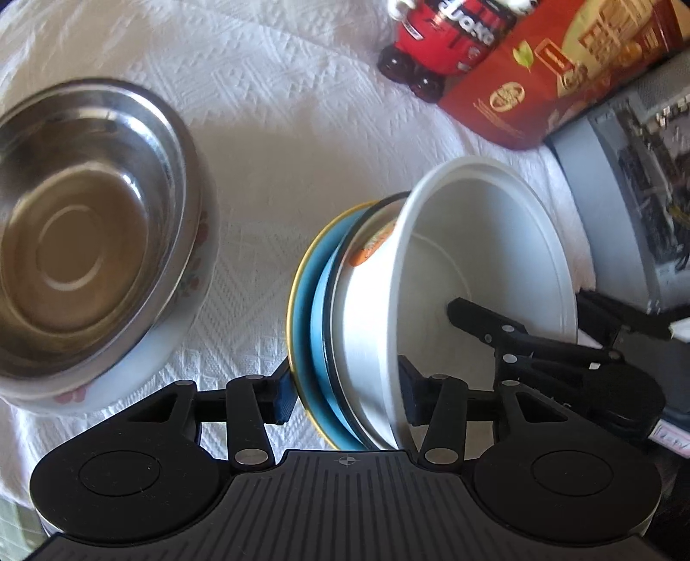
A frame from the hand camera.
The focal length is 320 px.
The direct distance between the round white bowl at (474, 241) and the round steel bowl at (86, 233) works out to 22 centimeters.
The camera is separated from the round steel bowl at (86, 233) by 14 centimeters.
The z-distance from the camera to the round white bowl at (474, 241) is 16 centimeters.
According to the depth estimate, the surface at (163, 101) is 13 centimeters from the camera.
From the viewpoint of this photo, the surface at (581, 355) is 13 centimeters away.
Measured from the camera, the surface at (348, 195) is 24 centimeters away.
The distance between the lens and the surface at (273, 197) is 21 centimeters.
